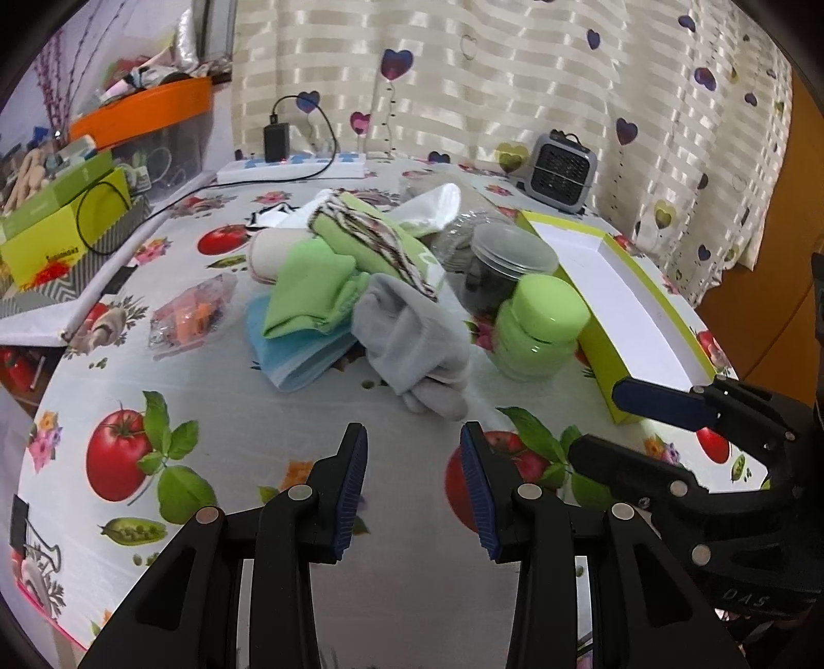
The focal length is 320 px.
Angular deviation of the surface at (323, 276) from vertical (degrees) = 86
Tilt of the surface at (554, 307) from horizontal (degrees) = 6
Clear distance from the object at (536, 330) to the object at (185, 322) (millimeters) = 200
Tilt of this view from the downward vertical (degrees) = 45
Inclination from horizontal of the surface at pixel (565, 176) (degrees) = 86
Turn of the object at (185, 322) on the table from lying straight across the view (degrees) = 72
